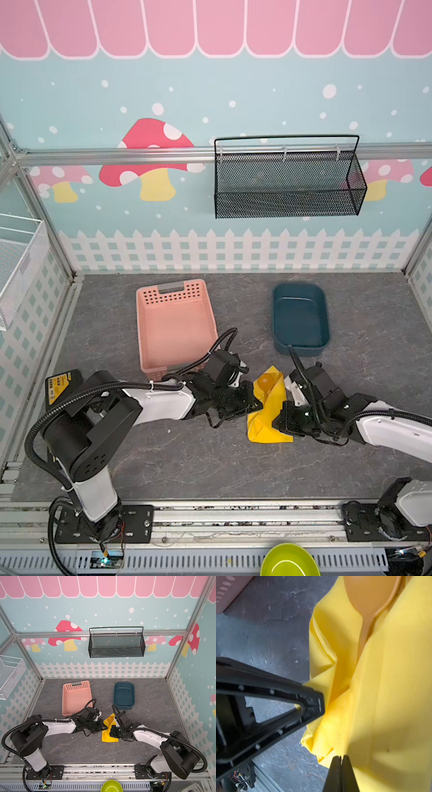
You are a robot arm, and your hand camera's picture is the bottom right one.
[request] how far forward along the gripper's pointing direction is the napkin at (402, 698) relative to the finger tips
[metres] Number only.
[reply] 0.010
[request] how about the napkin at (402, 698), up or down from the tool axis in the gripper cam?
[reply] up
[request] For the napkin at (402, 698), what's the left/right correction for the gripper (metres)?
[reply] right by 0.039
